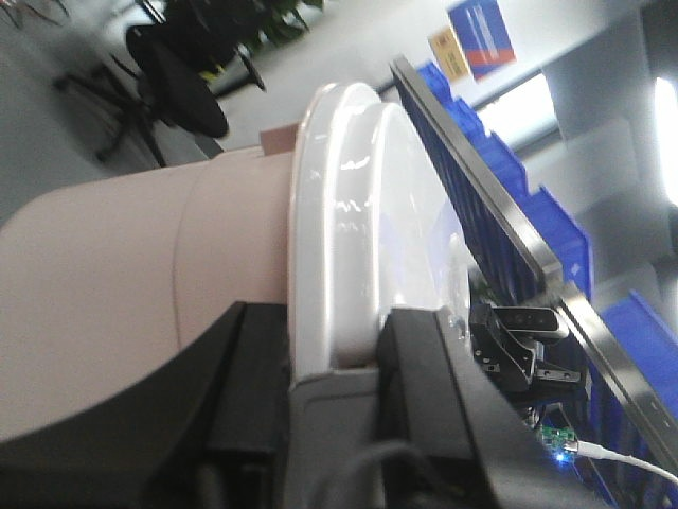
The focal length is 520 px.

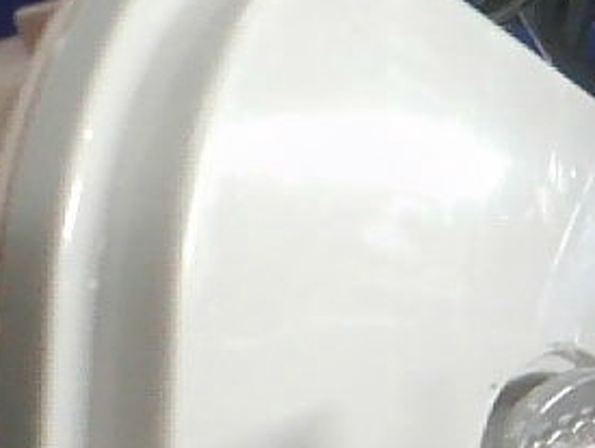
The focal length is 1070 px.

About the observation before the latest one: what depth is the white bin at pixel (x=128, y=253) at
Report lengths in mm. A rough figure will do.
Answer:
The camera sees the white bin at pixel (x=128, y=253) at a depth of 154 mm.
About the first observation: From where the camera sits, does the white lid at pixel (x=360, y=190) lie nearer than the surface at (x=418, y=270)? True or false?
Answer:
true
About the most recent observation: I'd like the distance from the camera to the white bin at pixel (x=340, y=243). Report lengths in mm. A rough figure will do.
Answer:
The distance between the lens and the white bin at pixel (x=340, y=243) is 127 mm.
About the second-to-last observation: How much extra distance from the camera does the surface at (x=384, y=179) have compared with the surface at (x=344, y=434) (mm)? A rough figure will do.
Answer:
Behind the surface at (x=344, y=434), at a greater camera distance, sits the surface at (x=384, y=179), by 44 mm.
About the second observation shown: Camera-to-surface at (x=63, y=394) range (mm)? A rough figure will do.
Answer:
From the lens, the surface at (x=63, y=394) is about 102 mm away.
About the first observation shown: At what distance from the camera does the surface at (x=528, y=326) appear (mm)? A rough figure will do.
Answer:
In camera coordinates, the surface at (x=528, y=326) has a depth of 450 mm.
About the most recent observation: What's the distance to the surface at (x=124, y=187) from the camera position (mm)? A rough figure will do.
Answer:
The picture puts the surface at (x=124, y=187) at a depth of 106 mm.
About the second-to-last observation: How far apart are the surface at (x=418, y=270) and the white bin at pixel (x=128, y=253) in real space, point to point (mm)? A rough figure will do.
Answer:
The actual distance between the surface at (x=418, y=270) and the white bin at pixel (x=128, y=253) is close to 84 mm.
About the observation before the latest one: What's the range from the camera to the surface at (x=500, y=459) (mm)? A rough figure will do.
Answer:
The range from the camera to the surface at (x=500, y=459) is 69 mm.
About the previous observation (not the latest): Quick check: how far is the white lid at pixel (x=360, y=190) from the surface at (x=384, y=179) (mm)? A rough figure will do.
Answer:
Measured in 3D, the distance from the white lid at pixel (x=360, y=190) to the surface at (x=384, y=179) is 11 mm.
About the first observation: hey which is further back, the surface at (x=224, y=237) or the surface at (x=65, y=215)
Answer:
Between the surface at (x=224, y=237) and the surface at (x=65, y=215), the greater distance from the camera belongs to the surface at (x=65, y=215).
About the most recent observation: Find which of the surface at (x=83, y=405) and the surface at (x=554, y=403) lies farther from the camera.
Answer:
Of the surface at (x=83, y=405) and the surface at (x=554, y=403), the more remote from the camera is the surface at (x=554, y=403).
